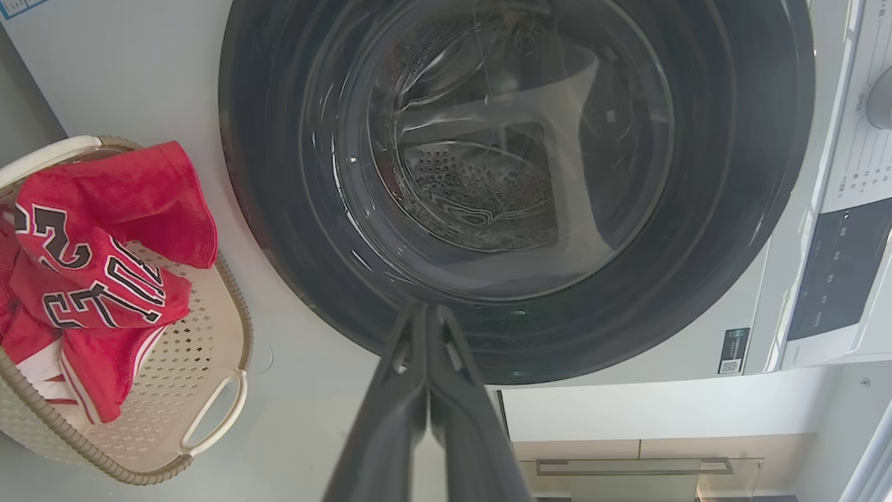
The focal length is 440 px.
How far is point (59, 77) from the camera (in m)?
0.324
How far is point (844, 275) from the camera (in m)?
0.344
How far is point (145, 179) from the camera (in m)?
0.323
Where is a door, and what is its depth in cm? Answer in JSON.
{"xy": [276, 196], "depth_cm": 37.2}
